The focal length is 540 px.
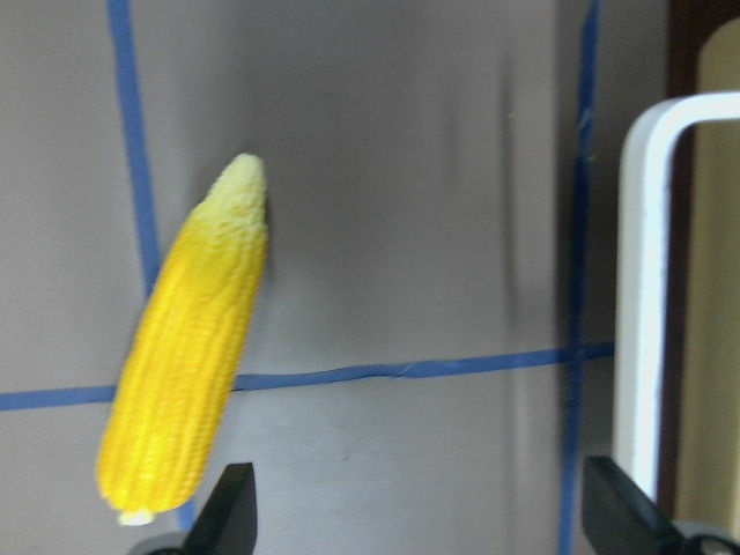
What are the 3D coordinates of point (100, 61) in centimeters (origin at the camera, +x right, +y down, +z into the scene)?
(-13.4, -10.3, 25.8)

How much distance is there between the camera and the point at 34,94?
0.256m

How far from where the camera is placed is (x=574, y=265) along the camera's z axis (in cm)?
33.7

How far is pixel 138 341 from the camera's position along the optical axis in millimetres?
269

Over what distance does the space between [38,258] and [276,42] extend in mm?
164

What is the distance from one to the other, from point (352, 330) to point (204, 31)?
17.6 centimetres

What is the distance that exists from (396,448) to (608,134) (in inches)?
9.15

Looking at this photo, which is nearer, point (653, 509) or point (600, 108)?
point (653, 509)

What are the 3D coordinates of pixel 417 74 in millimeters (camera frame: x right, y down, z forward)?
(20, -108, 287)

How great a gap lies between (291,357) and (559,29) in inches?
9.36

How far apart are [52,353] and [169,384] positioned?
77 mm

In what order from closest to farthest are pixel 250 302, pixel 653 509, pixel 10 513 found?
pixel 653 509 → pixel 250 302 → pixel 10 513

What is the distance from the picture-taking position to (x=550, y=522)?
39.0cm

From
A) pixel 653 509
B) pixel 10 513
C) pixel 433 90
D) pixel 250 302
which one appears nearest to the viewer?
pixel 653 509

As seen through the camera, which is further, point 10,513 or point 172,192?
point 10,513

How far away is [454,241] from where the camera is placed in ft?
1.042

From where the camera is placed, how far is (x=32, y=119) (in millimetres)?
259

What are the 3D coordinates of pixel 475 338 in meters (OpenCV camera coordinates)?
(0.060, 0.038, 0.338)

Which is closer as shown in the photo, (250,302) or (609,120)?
(250,302)

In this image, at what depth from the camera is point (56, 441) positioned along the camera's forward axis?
1.000 feet

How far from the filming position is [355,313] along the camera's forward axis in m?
0.319

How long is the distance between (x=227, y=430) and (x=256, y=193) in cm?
15.2

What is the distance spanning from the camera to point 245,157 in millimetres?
255
